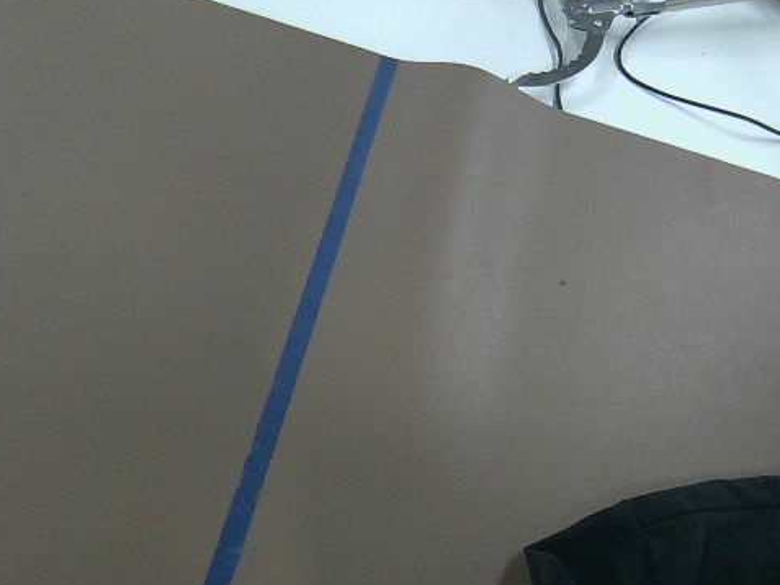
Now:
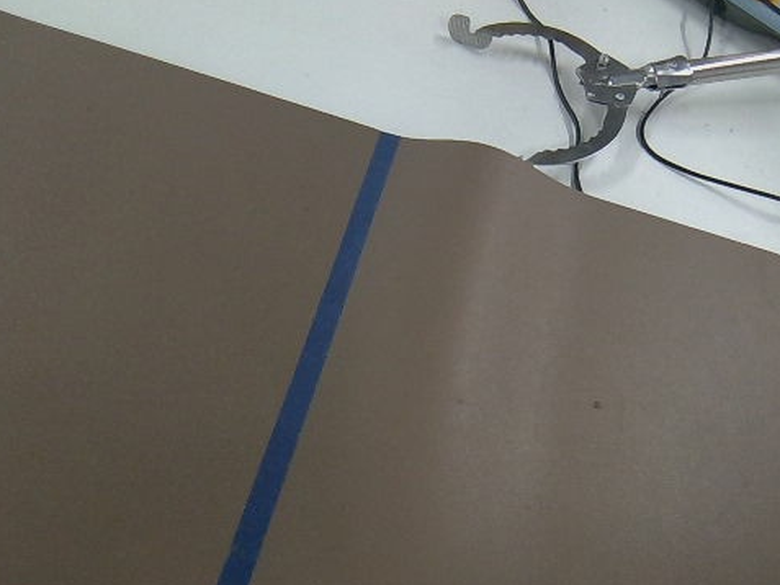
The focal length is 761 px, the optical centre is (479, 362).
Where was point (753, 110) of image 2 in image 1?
[723, 35]
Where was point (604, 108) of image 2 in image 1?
[583, 34]
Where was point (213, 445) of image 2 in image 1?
[253, 309]
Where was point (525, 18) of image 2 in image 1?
out of view
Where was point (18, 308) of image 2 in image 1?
[93, 201]
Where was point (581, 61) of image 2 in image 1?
out of view
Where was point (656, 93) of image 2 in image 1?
[633, 20]
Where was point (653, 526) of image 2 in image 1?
[604, 378]
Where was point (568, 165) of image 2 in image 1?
[550, 87]
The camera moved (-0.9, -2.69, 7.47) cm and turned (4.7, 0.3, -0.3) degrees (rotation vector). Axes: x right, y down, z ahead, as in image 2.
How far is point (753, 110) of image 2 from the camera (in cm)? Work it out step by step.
Match in image 1: (723, 35)
Lens distortion: small
Corrected for the turn = (723, 35) rotated by (-4.7, -0.3, 0.3) degrees = (713, 108)
Parallax in x = 713 - 753 = -40 px
Pixels from centre = 713 - 479 = 234 px
Depth = (focal length * move right - pixels from centre * move ahead) / parallax = (761 * (-0.9) - 234 * 7.47) / (-40) = (-684.9 - 1747.98) / (-40) = -2432.88 / (-40) = 60.8 cm
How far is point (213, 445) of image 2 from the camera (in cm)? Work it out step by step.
Match in image 1: (253, 309)
Lens distortion: small
Corrected for the turn = (253, 309) rotated by (-4.7, -0.3, 0.3) degrees = (249, 370)
Parallax in y = 370 - 445 = -75 px
Pixels from centre = 370 - 362 = 8 px
Depth = (focal length * move down - pixels from centre * move ahead) / parallax = (761 * (-2.69) - 8 * 7.47) / (-75) = (-2047.09 - 59.76) / (-75) = -2106.85 / (-75) = 28.1 cm
